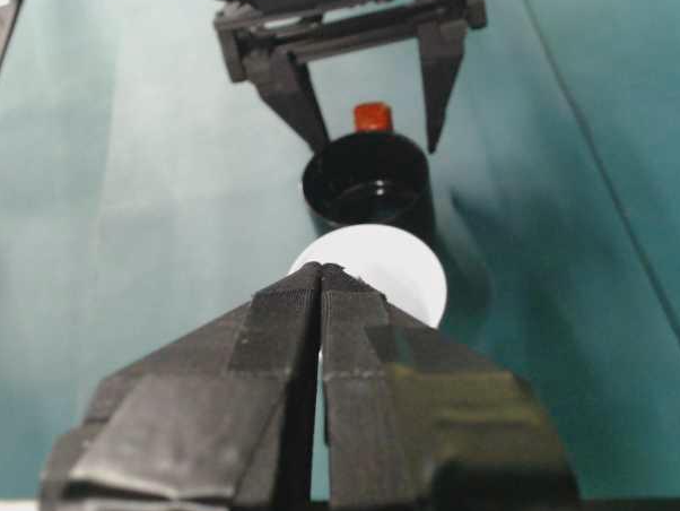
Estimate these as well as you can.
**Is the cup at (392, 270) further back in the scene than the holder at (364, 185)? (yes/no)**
No.

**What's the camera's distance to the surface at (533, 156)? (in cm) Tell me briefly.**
In camera coordinates, the surface at (533, 156) has a depth of 45.9 cm.

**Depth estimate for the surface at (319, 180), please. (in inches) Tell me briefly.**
From the lens, the surface at (319, 180) is about 16.3 in away.

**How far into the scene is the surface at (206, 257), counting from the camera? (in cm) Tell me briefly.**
The camera is separated from the surface at (206, 257) by 46.1 cm.

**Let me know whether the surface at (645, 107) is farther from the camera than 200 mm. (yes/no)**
Yes.

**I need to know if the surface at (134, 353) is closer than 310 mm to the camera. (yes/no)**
No.

